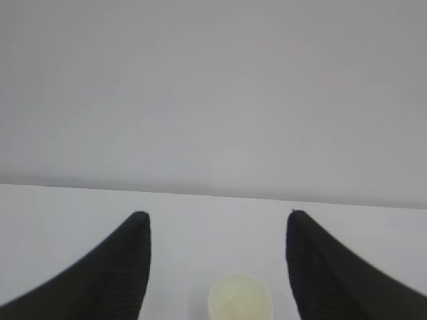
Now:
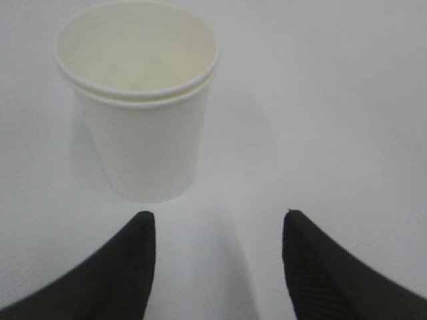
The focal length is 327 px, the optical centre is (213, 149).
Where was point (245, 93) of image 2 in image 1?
[286, 304]
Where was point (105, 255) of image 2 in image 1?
on the gripper
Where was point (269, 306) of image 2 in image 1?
out of view
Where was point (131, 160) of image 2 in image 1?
out of view
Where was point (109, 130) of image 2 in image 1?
out of view
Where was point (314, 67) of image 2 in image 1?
hidden
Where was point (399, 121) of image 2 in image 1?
out of view
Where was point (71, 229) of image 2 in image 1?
out of view
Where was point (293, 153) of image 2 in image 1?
out of view
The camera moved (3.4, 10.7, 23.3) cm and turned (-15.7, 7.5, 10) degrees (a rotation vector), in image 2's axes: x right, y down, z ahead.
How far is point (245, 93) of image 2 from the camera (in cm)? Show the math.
In image 1: (286, 304)
Lens distortion: small
With the camera's turn undone = (286, 304) rotated by (15.7, -7.5, -10) degrees = (254, 193)
Shift in y = 193 - 93 = 100 px
Pixels from centre = 193 - 149 = 44 px
Depth = (focal length * move down - pixels from centre * move ahead) / shift = (327 * 10.7 - 44 * 23.3) / 100 = (3498.9 - 1025.2) / 100 = 2473.7 / 100 = 24.7 cm
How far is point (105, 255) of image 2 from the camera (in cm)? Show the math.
In image 1: it moves with the camera, so can't triangulate
Estimated depth ~ 8.5 cm
